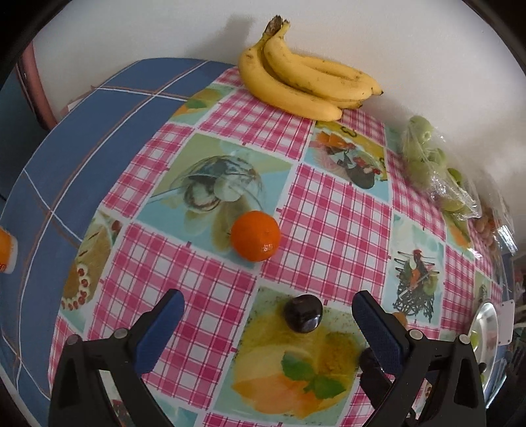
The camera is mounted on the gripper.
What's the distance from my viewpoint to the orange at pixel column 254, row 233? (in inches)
Close to 5.5 inches.
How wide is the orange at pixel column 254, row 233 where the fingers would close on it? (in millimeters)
Best guess: 36 millimeters.
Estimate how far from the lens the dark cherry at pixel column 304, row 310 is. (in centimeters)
It's about 13.4 centimeters away.
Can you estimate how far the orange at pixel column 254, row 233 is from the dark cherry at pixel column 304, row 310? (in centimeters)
I'd say 6.5 centimeters.
